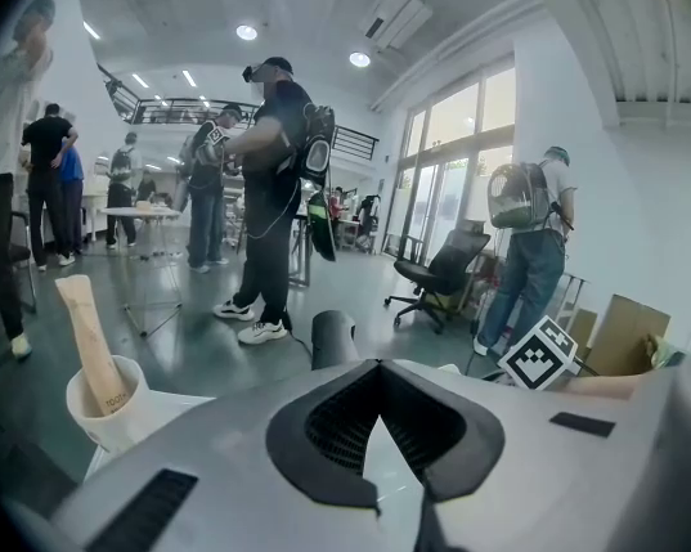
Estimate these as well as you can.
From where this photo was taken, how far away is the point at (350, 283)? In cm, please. 240.5
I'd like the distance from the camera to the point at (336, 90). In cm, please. 448.7
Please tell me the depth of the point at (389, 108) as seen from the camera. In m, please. 4.657
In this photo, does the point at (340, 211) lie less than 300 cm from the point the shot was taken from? No
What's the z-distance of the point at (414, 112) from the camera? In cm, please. 408.2
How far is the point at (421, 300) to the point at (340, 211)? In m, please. 3.813
